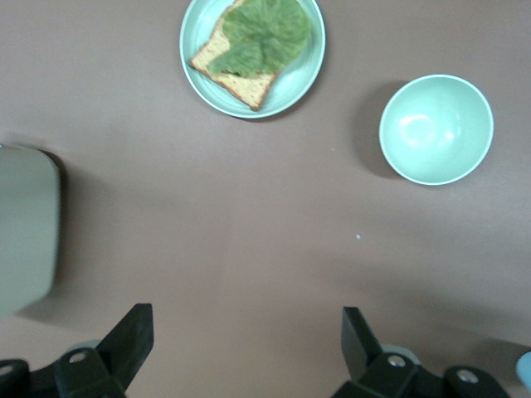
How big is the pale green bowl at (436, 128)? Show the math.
Real size ≈ 13.6 cm
Opposite edges: (379, 130), (494, 130)
Size in the image = 494 - 379 = 115 px
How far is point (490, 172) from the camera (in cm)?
44.4
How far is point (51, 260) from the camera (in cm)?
50.5
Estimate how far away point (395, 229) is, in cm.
46.8
